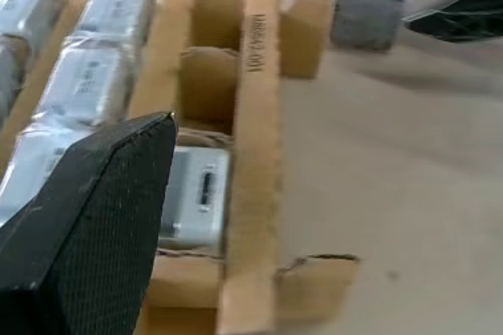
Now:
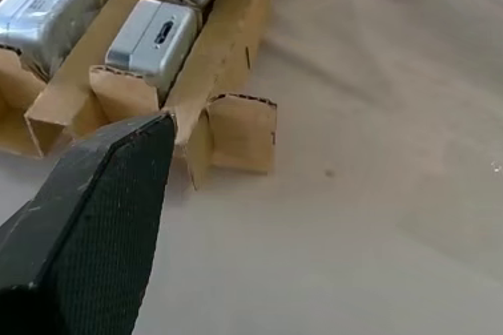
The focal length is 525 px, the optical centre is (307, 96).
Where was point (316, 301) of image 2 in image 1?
out of view
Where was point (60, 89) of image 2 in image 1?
hidden
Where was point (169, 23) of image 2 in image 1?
[207, 174]
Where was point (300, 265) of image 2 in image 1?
out of view
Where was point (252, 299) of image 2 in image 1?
out of view
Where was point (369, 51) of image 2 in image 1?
[390, 145]
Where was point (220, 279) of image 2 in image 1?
out of view
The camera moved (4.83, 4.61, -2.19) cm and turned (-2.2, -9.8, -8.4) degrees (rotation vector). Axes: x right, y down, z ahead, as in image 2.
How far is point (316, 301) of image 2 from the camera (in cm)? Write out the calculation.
Match in image 1: out of view, so can't triangulate
Estimated depth ≈ 17.6 cm
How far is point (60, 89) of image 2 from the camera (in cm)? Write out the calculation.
Match in image 1: hidden, so can't triangulate
Estimated depth ≈ 19.2 cm
